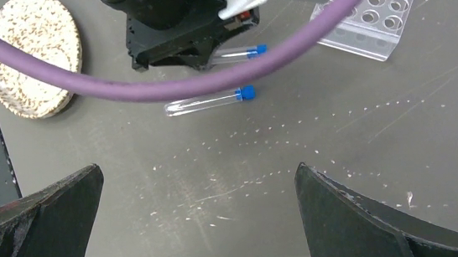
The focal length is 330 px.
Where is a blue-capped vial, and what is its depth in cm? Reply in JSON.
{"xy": [177, 108], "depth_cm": 32.4}
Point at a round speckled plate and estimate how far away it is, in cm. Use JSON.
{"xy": [33, 22], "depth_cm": 38.1}
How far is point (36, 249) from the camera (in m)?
0.092
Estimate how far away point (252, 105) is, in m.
0.311
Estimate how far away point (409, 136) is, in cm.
27.9
